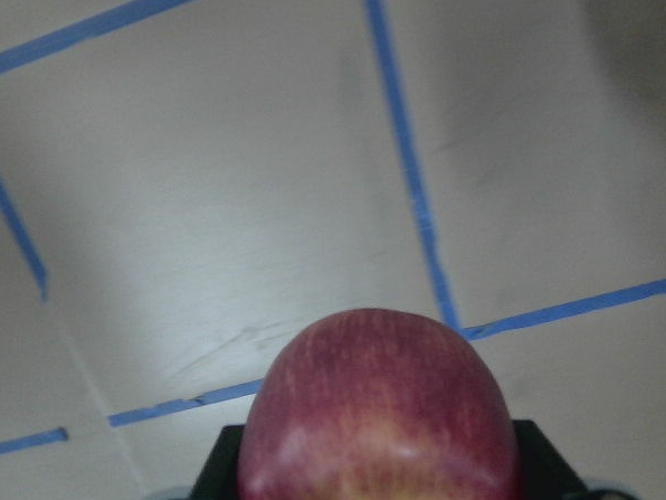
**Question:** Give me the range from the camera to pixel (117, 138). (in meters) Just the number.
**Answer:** 0.301

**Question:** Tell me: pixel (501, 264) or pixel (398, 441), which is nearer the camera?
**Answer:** pixel (398, 441)

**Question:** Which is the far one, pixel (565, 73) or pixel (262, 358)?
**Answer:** pixel (262, 358)

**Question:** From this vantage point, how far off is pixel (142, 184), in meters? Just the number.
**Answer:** 0.309

